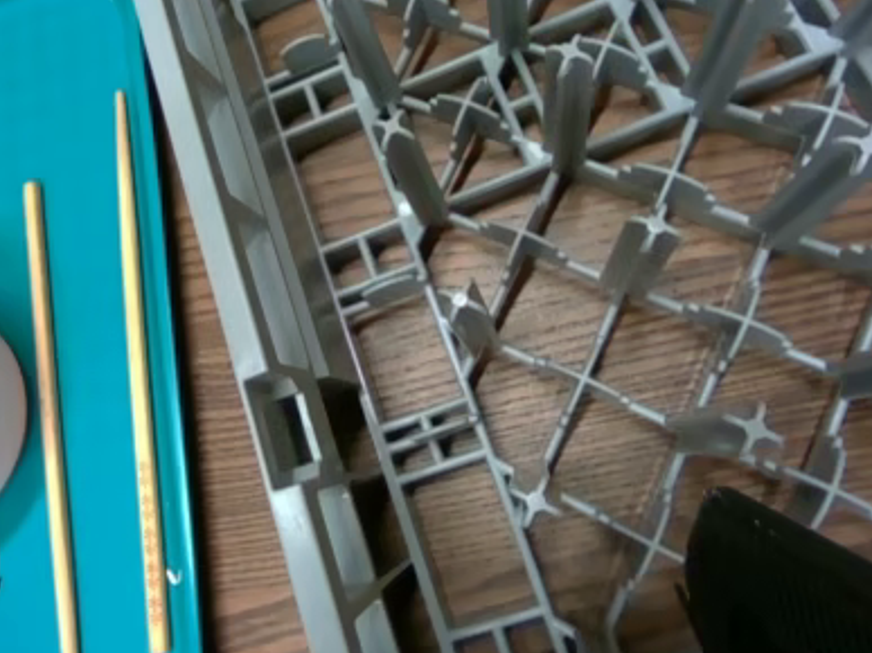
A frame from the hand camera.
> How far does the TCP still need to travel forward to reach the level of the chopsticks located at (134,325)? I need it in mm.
About 194 mm along the axis.
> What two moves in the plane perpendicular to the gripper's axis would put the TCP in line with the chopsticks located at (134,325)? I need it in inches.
You'd move 3.4 in left and 3.2 in down.
